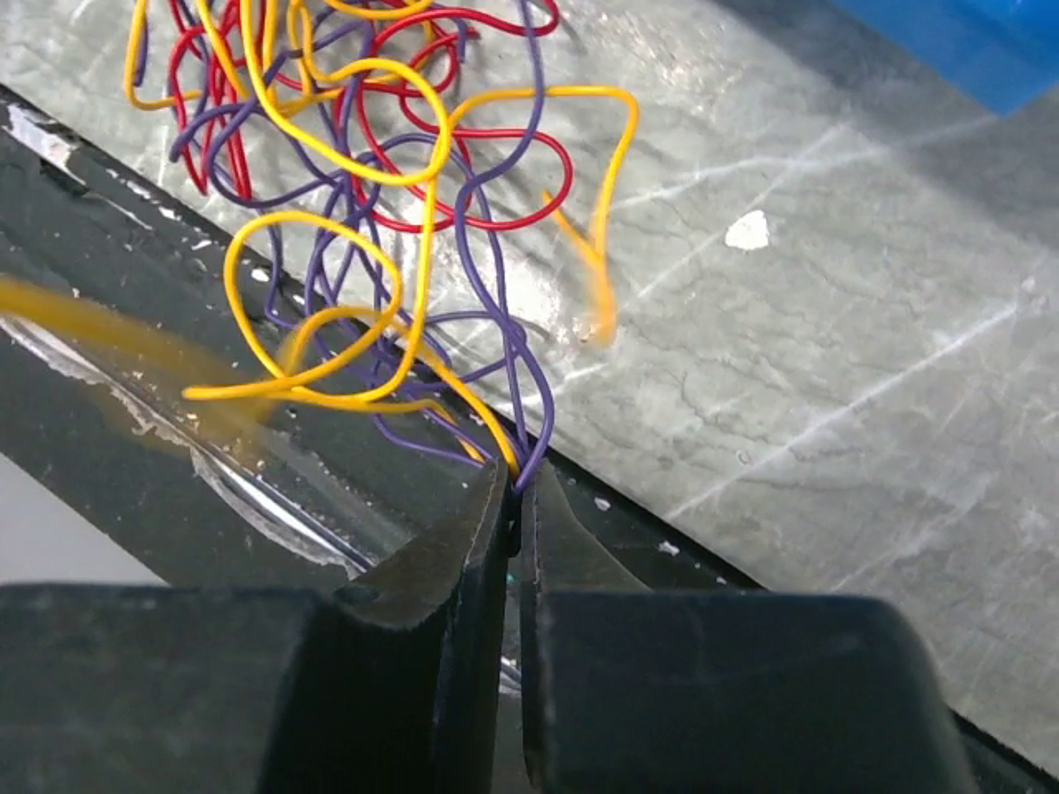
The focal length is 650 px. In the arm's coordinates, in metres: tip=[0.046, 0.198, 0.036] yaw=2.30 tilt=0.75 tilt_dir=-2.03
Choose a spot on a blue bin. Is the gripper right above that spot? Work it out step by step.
Blue bin: pixel (995, 48)
Going straight down, the gripper lands at: (559, 443)
Error right in the image ≈ 0.081 m
Error up in the image ≈ 0.078 m
Image right, in the arm's axes = (cos(yaw), sin(yaw)) = (cos(2.30), sin(2.30)) = (-0.666, 0.746)
Image up, in the arm's axes = (-sin(yaw), cos(yaw)) = (-0.746, -0.666)
Move = error right × image right + error up × image up = 0.081 × (-0.666, 0.746) + 0.078 × (-0.746, -0.666) = (-0.112, 0.008) m
Goal = tip + move = (0.046, 0.198) + (-0.112, 0.008) = (-0.066, 0.206) m
Length of the move = √((-0.112)² + 0.008²) = 0.112 m
Lined up (within 0.02 m)? 0.112 ≥ 0.02, so no
